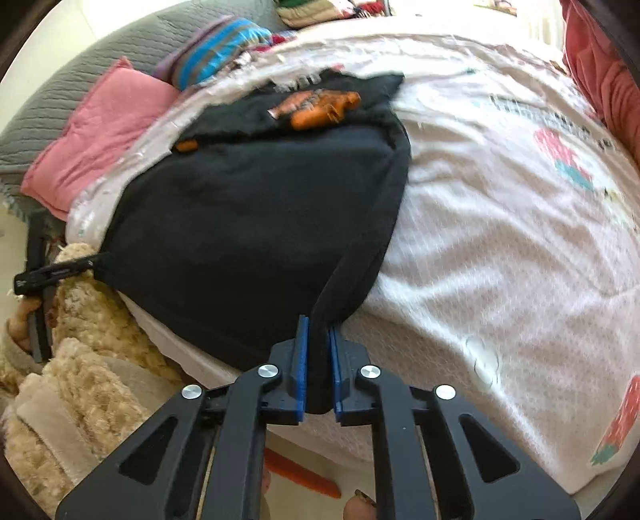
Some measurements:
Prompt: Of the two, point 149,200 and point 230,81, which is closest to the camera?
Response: point 149,200

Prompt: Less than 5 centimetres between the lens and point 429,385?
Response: no

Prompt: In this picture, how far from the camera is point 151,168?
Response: about 32.5 centimetres

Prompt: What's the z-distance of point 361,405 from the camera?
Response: about 6.5 centimetres

